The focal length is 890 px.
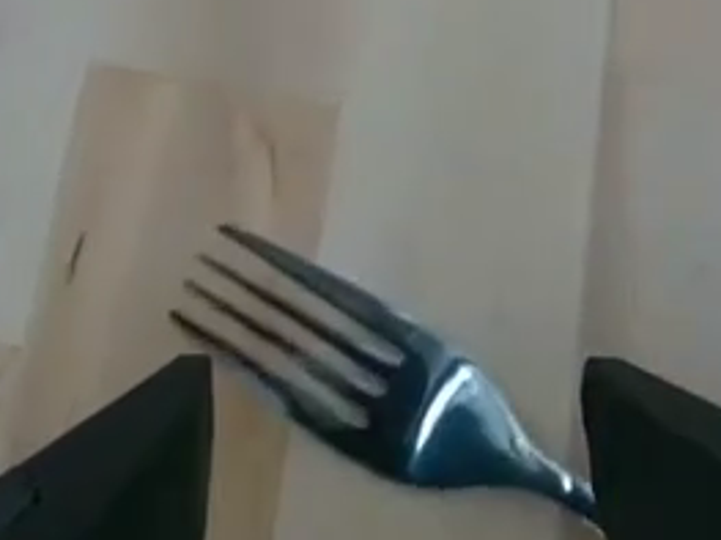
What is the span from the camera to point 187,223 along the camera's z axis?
0.142 meters

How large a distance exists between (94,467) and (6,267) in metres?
0.074

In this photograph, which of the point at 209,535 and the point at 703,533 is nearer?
the point at 703,533

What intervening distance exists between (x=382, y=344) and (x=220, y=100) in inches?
1.90

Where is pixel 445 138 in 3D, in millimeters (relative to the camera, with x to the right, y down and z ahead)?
(14, -22, 148)

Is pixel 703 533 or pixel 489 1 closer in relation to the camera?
pixel 703 533

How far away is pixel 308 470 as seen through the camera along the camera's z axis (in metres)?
0.137

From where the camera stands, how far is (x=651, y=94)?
6.03 inches

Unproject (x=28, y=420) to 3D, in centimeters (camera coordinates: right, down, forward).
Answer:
(-5.1, 2.3, 13.4)

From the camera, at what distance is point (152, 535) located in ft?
0.258

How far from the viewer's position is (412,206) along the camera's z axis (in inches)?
5.73

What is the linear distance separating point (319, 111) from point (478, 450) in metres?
0.060

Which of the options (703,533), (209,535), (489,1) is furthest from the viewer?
(489,1)

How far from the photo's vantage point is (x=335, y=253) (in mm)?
143

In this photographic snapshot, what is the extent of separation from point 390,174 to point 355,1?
3.1 cm

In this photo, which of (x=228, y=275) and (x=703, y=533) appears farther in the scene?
(x=228, y=275)

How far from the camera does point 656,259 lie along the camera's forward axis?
5.83 inches

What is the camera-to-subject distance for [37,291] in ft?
0.451

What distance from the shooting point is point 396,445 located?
0.138m

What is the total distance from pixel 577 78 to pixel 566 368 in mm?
50

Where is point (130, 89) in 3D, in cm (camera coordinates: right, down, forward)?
(-3.8, -3.0, 14.5)

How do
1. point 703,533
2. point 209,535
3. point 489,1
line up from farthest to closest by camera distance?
1. point 489,1
2. point 209,535
3. point 703,533
